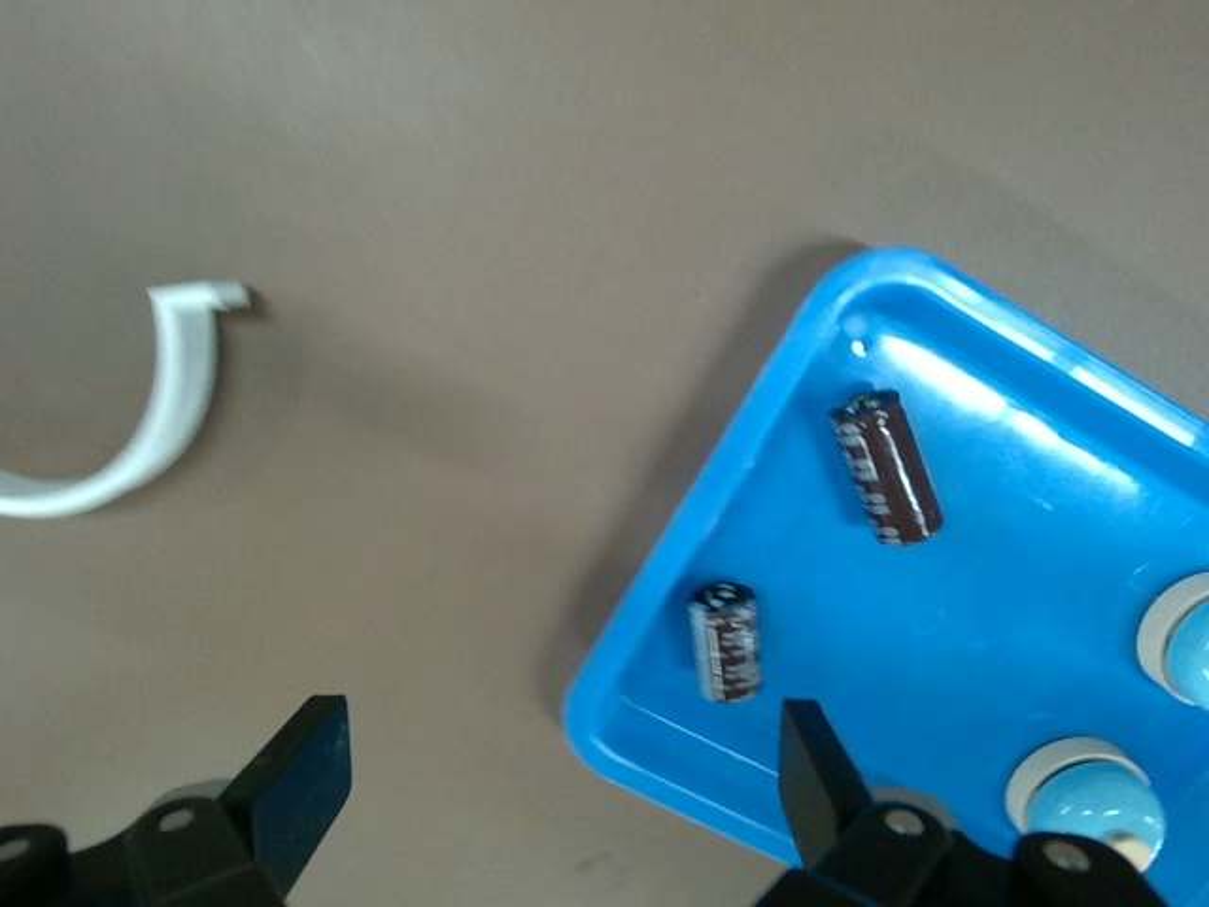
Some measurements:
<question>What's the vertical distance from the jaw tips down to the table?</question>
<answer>6.9 inches</answer>
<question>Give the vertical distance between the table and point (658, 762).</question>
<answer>0.9 inches</answer>
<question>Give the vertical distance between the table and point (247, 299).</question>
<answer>0.0 inches</answer>
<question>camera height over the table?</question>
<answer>12.5 inches</answer>
